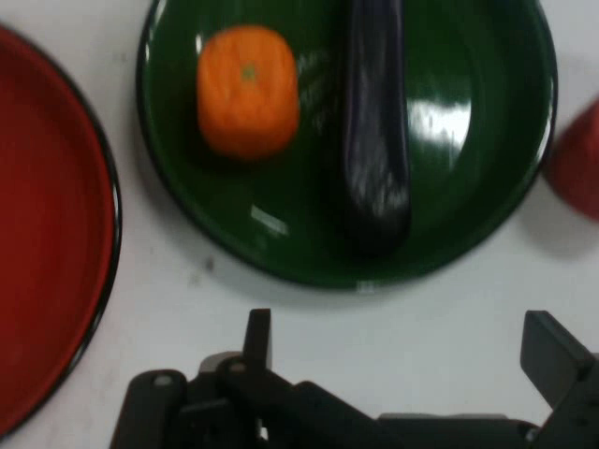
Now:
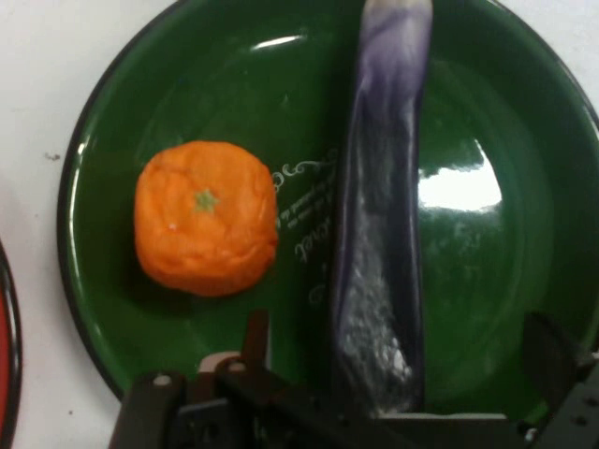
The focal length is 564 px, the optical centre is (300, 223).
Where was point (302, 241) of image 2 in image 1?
[317, 116]
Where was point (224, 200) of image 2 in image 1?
[262, 72]
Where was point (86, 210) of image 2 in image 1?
[155, 91]
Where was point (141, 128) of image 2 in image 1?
[189, 29]
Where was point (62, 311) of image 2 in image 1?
[137, 175]
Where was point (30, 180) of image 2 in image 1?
[102, 77]
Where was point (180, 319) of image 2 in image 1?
[228, 176]
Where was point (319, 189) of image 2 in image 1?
[329, 74]
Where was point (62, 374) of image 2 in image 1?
[142, 222]
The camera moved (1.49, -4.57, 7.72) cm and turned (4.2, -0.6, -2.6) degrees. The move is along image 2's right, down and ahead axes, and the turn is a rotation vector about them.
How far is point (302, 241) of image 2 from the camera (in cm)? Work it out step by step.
Same point in image 1: (317, 116)
Lens distortion: small
With the camera's turn undone = (317, 116) rotated by (-4.2, 0.6, 2.6) degrees = (327, 159)
Parallax in y = 159 − 241 = -82 px
Pixels from centre = 159 − 223 = -64 px
Depth = (focal length × move down − pixels from centre × move ahead) / parallax = (564 × (-4.57) − (-64) × 7.72) / (-82) = (-2577.48 − (-494.08)) / (-82) = -2083.4 / (-82) = 25.4 cm
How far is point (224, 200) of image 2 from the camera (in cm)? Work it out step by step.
Same point in image 1: (262, 72)
Lens distortion: small
With the camera's turn undone = (262, 72) rotated by (-4.2, 0.6, 2.6) degrees = (274, 114)
Parallax in y = 114 − 200 = -86 px
Pixels from centre = 114 − 223 = -109 px
Depth = (focal length × move down − pixels from centre × move ahead) / parallax = (564 × (-4.57) − (-109) × 7.72) / (-86) = (-2577.48 − (-841.48)) / (-86) = -1736 / (-86) = 20.2 cm
